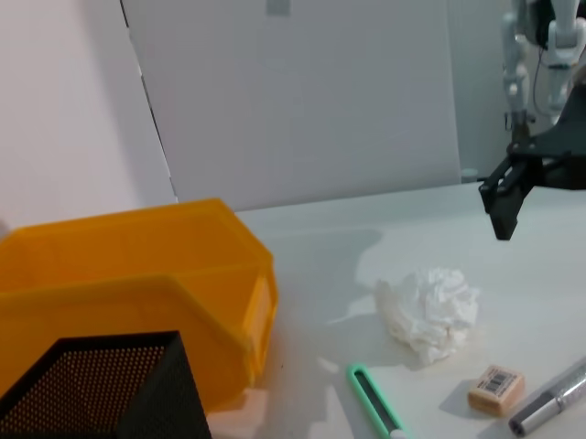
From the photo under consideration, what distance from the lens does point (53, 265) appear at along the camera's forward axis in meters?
0.482

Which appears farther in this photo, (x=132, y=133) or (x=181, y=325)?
(x=132, y=133)

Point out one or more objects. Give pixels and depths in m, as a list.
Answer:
- paper ball [429,312]: 0.401 m
- pen holder [102,385]: 0.309 m

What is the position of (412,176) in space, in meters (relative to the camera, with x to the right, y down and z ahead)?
(0.175, -0.063, 0.776)

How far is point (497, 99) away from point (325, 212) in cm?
193.4

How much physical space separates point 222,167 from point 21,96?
327mm

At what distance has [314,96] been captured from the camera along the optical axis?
2.470ft

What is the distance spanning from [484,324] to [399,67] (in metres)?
0.405

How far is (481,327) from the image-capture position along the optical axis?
43.1cm

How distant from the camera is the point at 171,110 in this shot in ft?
2.581

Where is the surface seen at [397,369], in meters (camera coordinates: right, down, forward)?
(0.080, 0.106, 0.401)

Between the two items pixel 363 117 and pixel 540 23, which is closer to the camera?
pixel 363 117

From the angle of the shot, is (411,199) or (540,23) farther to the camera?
(540,23)

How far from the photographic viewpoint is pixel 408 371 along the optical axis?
0.396 meters

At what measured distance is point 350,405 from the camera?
37.4 centimetres

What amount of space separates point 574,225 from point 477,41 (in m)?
1.982

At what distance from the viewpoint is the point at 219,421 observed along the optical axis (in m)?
0.386

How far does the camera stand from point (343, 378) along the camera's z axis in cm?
40.3
